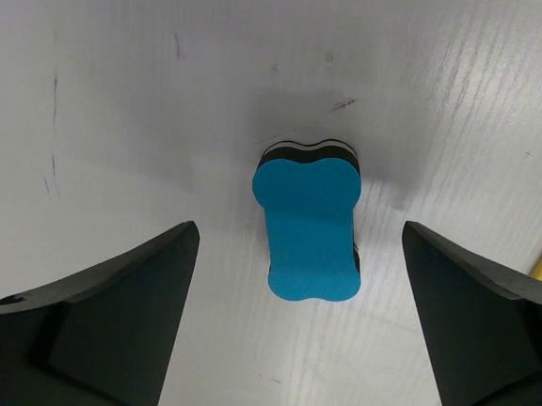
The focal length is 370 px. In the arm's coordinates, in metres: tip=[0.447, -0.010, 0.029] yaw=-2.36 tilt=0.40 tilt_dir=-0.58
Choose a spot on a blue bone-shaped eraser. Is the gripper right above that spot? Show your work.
Blue bone-shaped eraser: at (306, 185)
Going straight down, the gripper lands at: (298, 228)
Gap right in the image ≈ 0.003 m
Gap up in the image ≈ 0.022 m
Image right, in the arm's axes = (cos(yaw), sin(yaw)) = (cos(-2.36), sin(-2.36)) = (-0.710, -0.704)
Image up, in the arm's axes = (-sin(yaw), cos(yaw)) = (0.704, -0.710)
Move = gap right * image right + gap up * image up = 0.003 * (-0.710, -0.704) + 0.022 * (0.704, -0.710) = (0.013, -0.018) m
New position = tip + move = (0.447, -0.010) + (0.013, -0.018) = (0.460, -0.028) m
Length of the move = sqrt(0.013^2 + (-0.018)^2) = 0.022 m
Lined up (within 0.02 m)? 0.022 >= 0.02, so no
